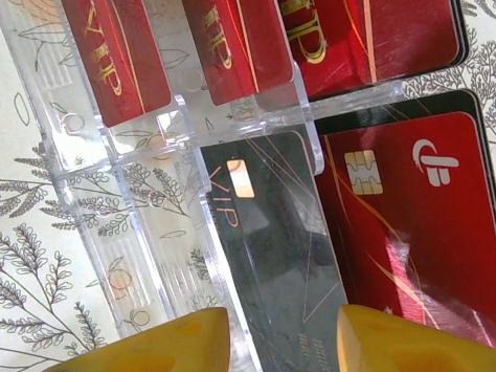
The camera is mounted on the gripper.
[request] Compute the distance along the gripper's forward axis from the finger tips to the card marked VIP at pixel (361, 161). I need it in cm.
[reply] I'd say 2 cm.
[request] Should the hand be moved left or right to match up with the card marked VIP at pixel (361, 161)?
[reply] Right, as far as I can tell.
